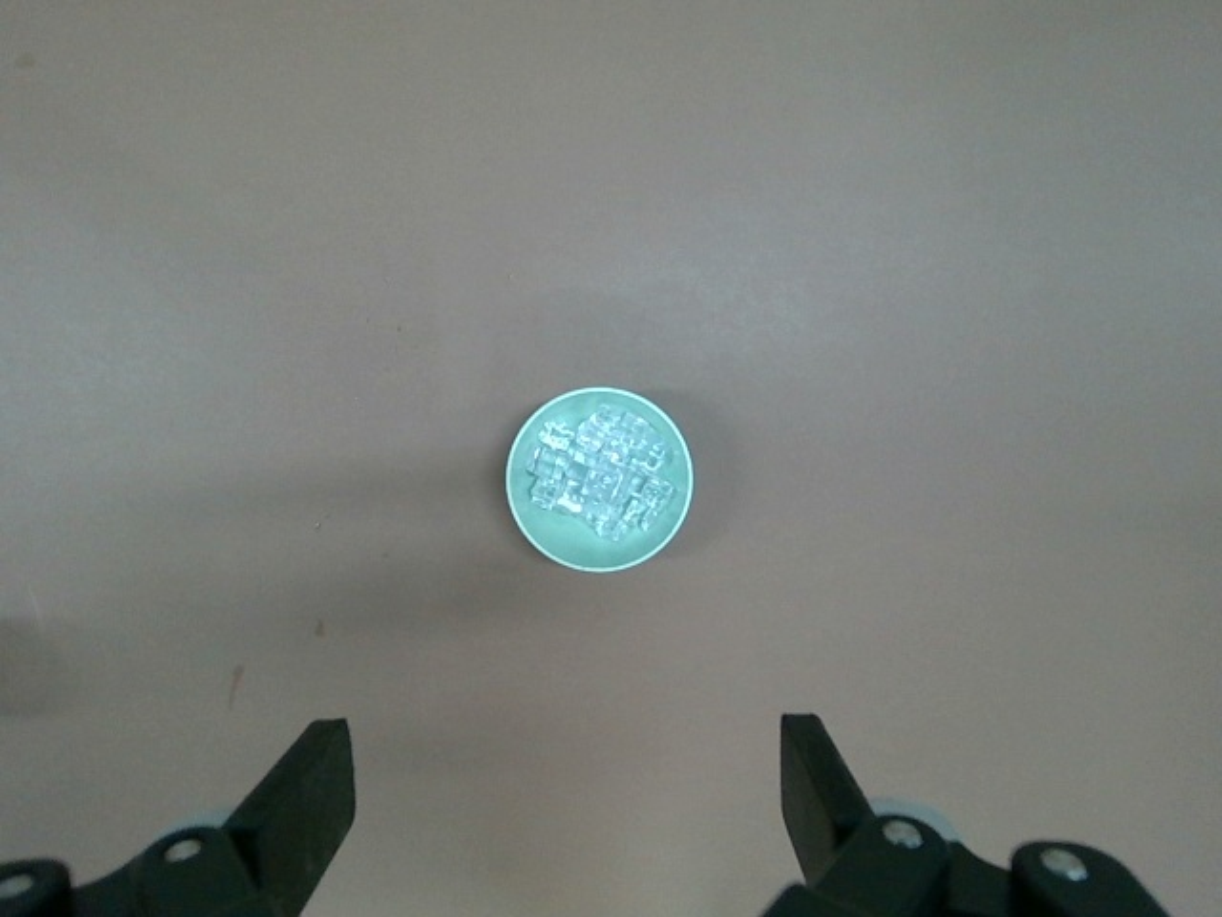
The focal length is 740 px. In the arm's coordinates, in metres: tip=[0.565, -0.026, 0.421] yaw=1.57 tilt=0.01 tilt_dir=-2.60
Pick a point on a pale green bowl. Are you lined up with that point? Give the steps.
Pale green bowl: pixel (566, 539)
Going straight down, the gripper lands at: (599, 485)
Gap right in the image ≈ -0.026 m
Gap up in the image ≈ -0.041 m
Image right, in the arm's axes = (cos(yaw), sin(yaw)) = (cos(1.57), sin(1.57)) = (0.001, 1.000)
Image up, in the arm's axes = (-sin(yaw), cos(yaw)) = (-1.000, 0.001)
Move = gap right × image right + gap up × image up = -0.026 × (0.001, 1.000) + (-0.041) × (-1.000, 0.001) = (0.041, -0.026) m
Target = tip + move = (0.565, -0.026) + (0.041, -0.026) = (0.606, -0.052) m
Distance to move = √(0.041² + (-0.026)²) = 0.049 m
Lined up (within 0.02 m)? 0.049 ≥ 0.02, so no
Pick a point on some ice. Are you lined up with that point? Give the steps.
Ice: pixel (596, 469)
Going straight down, the gripper lands at: (599, 485)
Gap right in the image ≈ -0.002 m
Gap up in the image ≈ 0.012 m
Image right, in the arm's axes = (cos(yaw), sin(yaw)) = (cos(1.57), sin(1.57)) = (0.001, 1.000)
Image up, in the arm's axes = (-sin(yaw), cos(yaw)) = (-1.000, 0.001)
Move = gap right × image right + gap up × image up = -0.002 × (0.001, 1.000) + 0.012 × (-1.000, 0.001) = (-0.012, -0.002) m
Target = tip + move = (0.565, -0.026) + (-0.012, -0.002) = (0.553, -0.028) m
Distance to move = √((-0.012)² + (-0.002)²) = 0.012 m
Lined up (within 0.02 m)? 0.012 < 0.02, so yes
